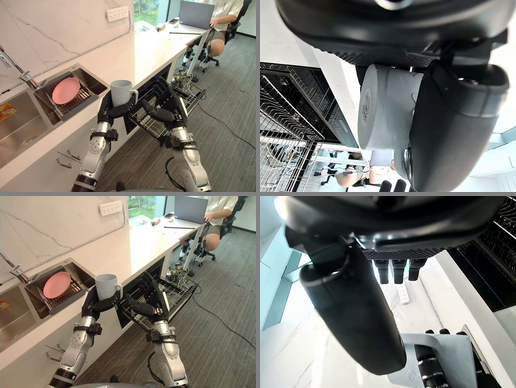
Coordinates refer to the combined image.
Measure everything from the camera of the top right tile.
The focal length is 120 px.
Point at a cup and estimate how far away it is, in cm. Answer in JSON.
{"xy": [388, 108], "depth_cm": 7.3}
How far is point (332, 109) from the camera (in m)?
0.421
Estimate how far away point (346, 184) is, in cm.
130.1
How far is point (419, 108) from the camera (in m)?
0.063
